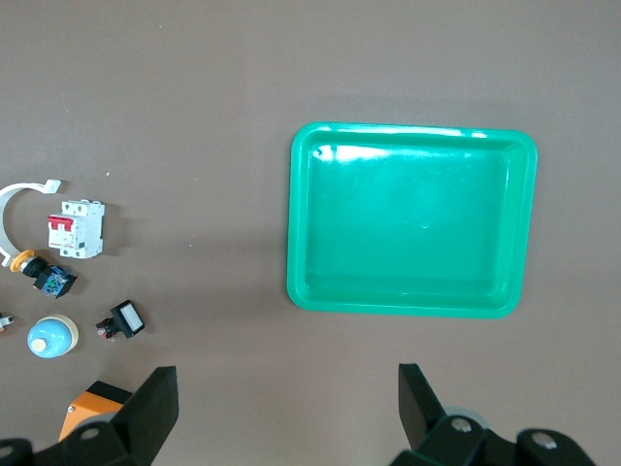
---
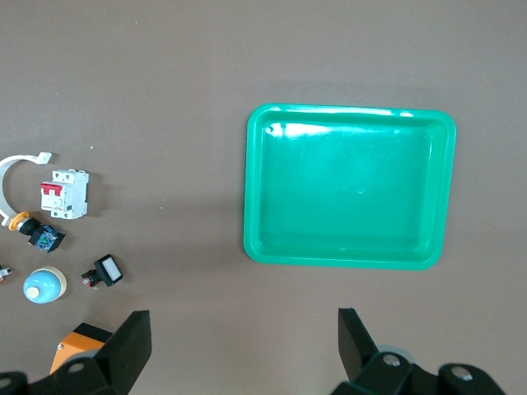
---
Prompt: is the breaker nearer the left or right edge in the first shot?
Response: Left.

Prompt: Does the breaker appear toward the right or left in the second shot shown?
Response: Left.

